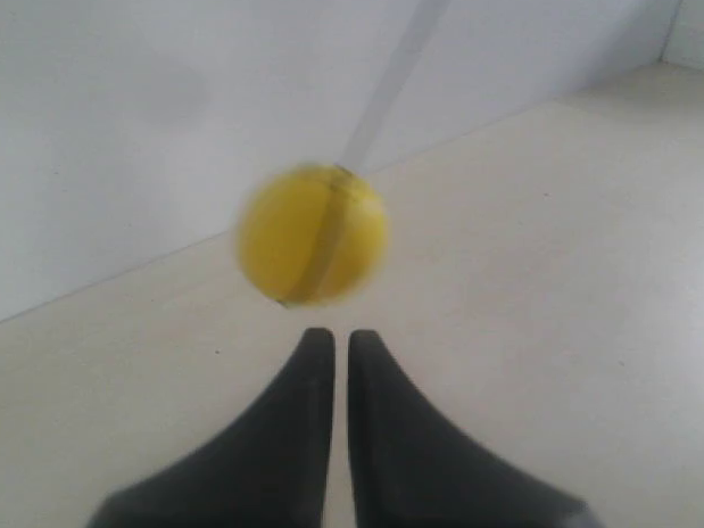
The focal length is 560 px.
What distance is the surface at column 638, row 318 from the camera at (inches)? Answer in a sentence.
The z-distance from the camera to the surface at column 638, row 318 is 19.0 inches.
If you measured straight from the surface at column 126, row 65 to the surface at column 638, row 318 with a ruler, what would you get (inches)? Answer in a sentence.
The distance separating the surface at column 126, row 65 and the surface at column 638, row 318 is roughly 17.8 inches.
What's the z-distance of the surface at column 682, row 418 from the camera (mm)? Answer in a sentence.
The surface at column 682, row 418 sits 400 millimeters from the camera.
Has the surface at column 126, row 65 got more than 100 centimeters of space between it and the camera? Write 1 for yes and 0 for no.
0
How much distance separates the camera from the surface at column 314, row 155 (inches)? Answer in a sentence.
The surface at column 314, row 155 lies at roughly 22.7 inches from the camera.
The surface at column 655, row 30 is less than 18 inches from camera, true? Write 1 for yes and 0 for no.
0
